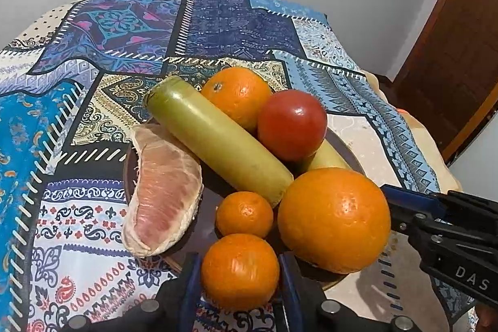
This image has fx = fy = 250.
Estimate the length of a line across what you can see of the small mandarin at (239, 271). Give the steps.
Actual size ≈ 3.7 cm
Opposite edges: (237, 233), (243, 311)
Size in the image = √((243 - 237)² + (311 - 233)²) = 78 px
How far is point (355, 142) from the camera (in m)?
0.25
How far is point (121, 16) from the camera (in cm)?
29.1
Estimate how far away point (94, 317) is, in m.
0.11
